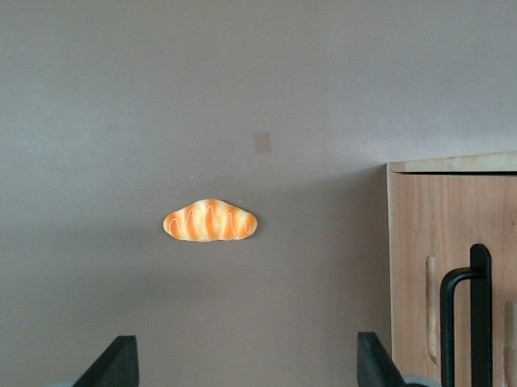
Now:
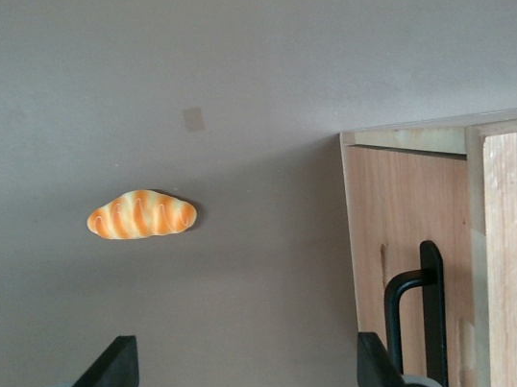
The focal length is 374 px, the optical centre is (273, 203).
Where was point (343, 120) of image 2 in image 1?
[390, 153]
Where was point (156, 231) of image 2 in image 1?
[221, 236]
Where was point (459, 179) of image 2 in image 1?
[510, 191]
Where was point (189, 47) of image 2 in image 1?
[265, 83]
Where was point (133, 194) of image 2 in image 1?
[205, 202]
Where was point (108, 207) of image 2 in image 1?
[183, 212]
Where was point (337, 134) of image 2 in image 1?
[384, 165]
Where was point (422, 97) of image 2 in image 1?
[460, 138]
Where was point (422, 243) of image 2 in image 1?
[472, 246]
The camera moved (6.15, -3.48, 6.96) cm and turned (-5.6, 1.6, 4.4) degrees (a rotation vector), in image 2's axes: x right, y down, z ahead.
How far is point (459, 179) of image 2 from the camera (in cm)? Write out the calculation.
Same point in image 1: (510, 191)
Lens distortion: small
With the camera's turn undone = (510, 191) rotated by (5.6, -1.6, -4.4) degrees = (495, 137)
Parallax in y = 137 - 179 = -42 px
Pixels from centre = 137 - 203 = -66 px
Depth = (focal length * move down - pixels from centre * move ahead) / parallax = (374 * (-3.48) - (-66) * 6.96) / (-42) = (-1301.52 - (-459.36)) / (-42) = -842.16 / (-42) = 20.1 cm
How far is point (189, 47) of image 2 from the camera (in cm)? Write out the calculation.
Same point in image 1: (265, 83)
Lens distortion: small
With the camera's turn undone = (265, 83) rotated by (5.6, -1.6, -4.4) degrees = (243, 43)
Parallax in x = 243 - 189 = 54 px
Pixels from centre = 243 - 273 = -30 px
Depth = (focal length * move right - pixels from centre * move ahead) / parallax = (374 * 6.15 - (-30) * 6.96) / 54 = (2300.1 - (-208.8)) / 54 = 2508.9 / 54 = 46.5 cm
